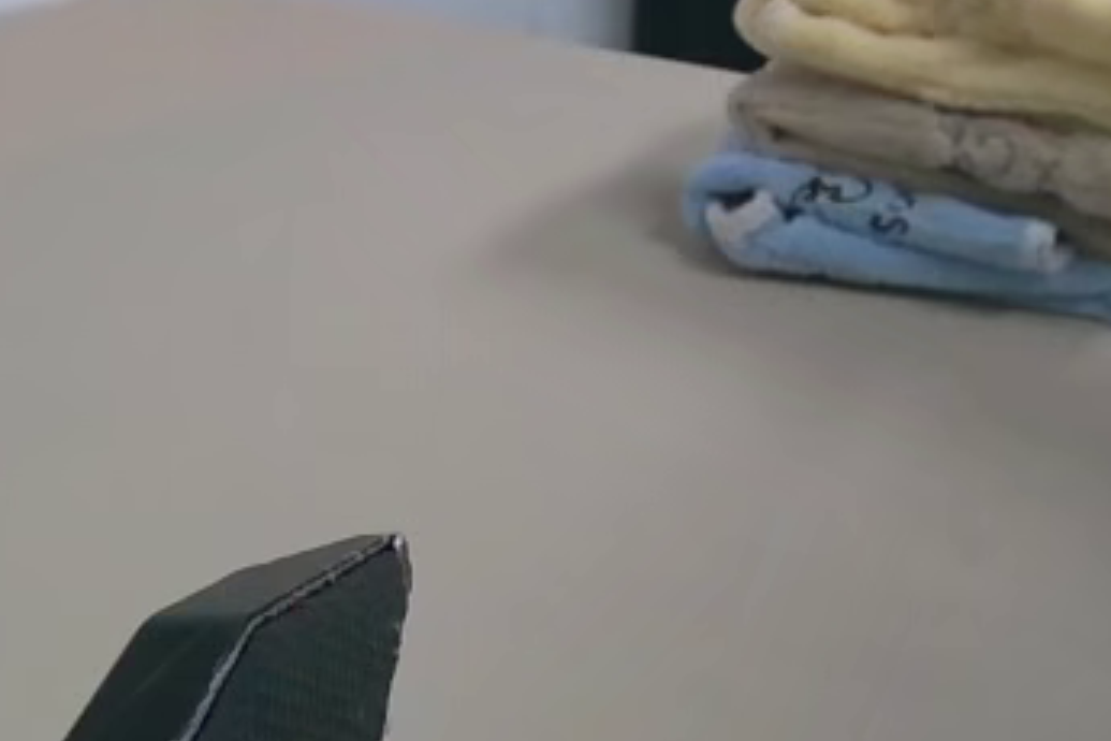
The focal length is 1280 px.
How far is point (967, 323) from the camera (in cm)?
43.0
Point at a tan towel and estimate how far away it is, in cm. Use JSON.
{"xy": [1003, 162], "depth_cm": 42.1}
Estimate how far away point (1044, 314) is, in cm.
44.6
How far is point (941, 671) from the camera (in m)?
0.258
